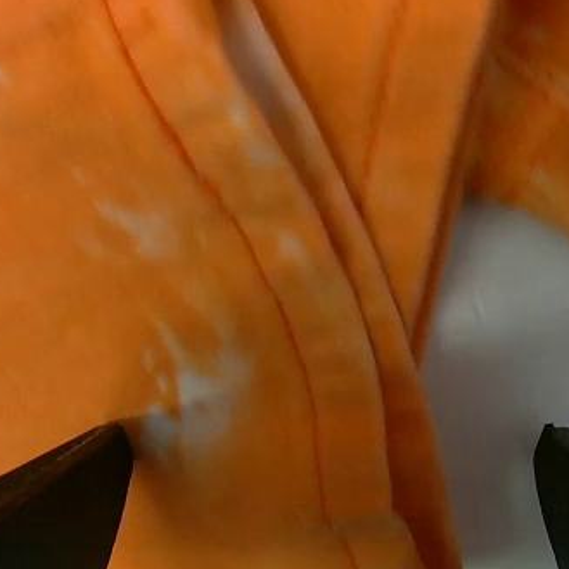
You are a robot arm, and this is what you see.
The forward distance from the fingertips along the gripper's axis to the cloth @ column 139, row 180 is 3 centimetres.
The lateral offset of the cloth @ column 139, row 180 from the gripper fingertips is 4 centimetres left.
